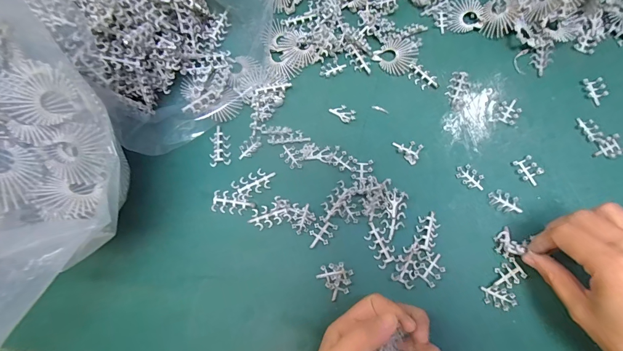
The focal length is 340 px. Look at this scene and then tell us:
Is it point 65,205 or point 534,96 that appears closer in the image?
point 65,205

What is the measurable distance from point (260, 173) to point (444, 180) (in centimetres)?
17.5

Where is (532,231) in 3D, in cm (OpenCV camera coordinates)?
(19.7, 5.0, 30.7)

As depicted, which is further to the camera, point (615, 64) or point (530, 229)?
point (615, 64)

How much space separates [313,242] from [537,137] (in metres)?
0.24

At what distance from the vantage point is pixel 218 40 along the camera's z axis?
0.37 meters

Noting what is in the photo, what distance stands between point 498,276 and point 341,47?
0.27 meters

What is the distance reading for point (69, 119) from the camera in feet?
0.75

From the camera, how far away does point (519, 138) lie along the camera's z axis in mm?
336

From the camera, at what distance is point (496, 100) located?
349 mm

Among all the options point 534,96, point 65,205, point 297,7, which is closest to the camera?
point 65,205

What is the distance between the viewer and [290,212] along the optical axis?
0.32 metres

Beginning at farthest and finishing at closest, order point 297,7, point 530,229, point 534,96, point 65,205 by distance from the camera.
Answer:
point 297,7 → point 534,96 → point 530,229 → point 65,205

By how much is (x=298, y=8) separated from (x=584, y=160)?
329 mm

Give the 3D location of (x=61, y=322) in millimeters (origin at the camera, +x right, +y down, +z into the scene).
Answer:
(-215, 127, 296)

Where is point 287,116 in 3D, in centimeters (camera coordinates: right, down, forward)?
(-2.4, -6.0, 34.9)

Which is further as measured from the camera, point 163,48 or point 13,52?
point 163,48

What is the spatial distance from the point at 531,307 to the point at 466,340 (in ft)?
0.20

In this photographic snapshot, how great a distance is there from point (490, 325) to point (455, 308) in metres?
0.03

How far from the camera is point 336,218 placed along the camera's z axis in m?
0.31

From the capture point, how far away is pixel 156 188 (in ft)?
1.08

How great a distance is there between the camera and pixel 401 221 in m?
0.31

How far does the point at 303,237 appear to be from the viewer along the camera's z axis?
1.017 ft
